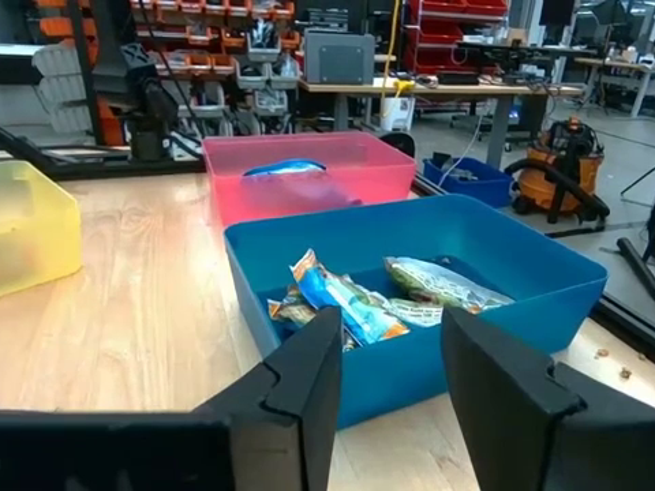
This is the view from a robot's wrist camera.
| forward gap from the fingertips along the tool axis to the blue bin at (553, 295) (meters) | 0.158 |
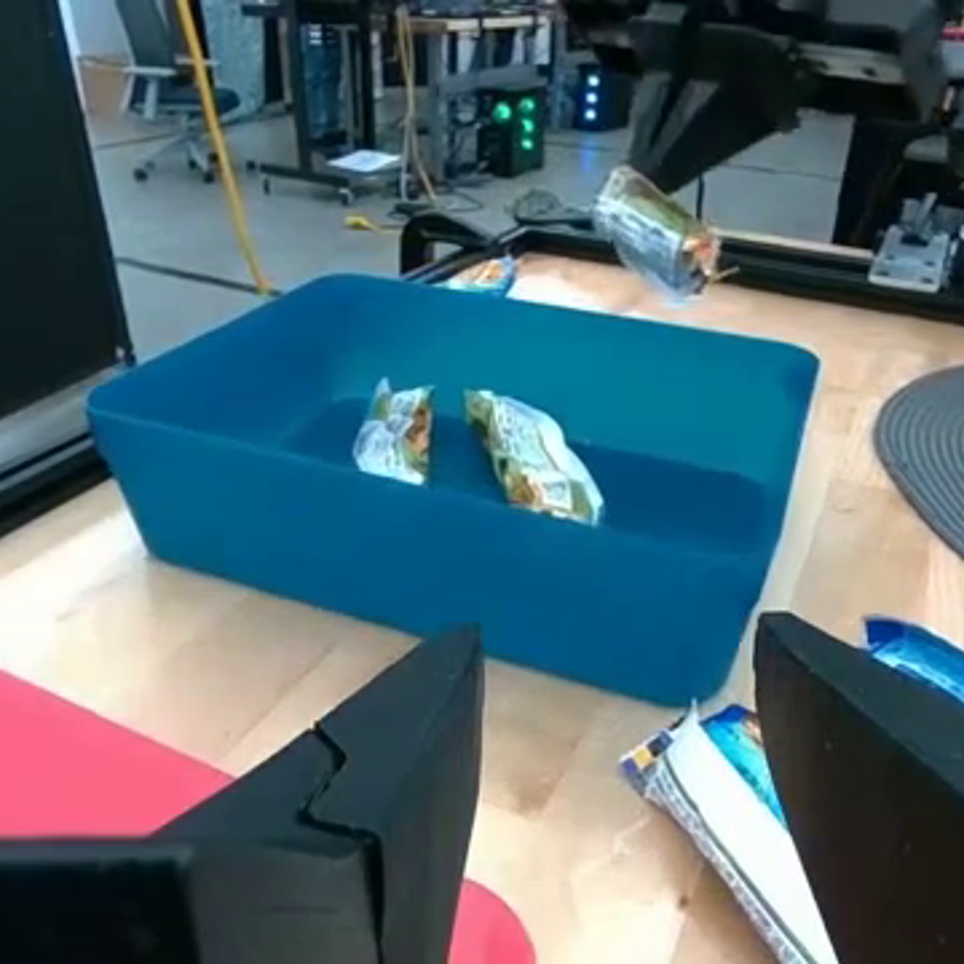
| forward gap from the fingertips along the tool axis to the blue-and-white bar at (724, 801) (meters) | 0.091 |
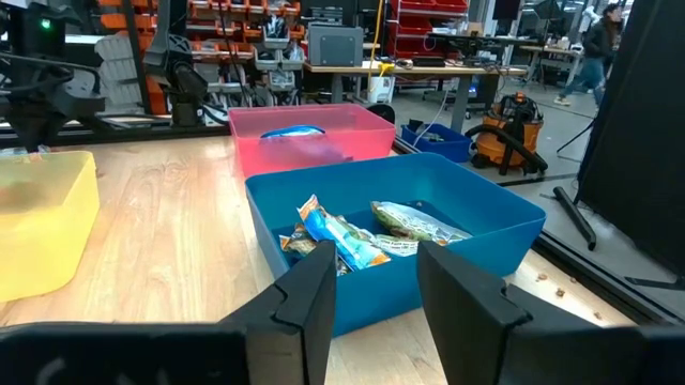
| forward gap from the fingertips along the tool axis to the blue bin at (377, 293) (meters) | 0.115 |
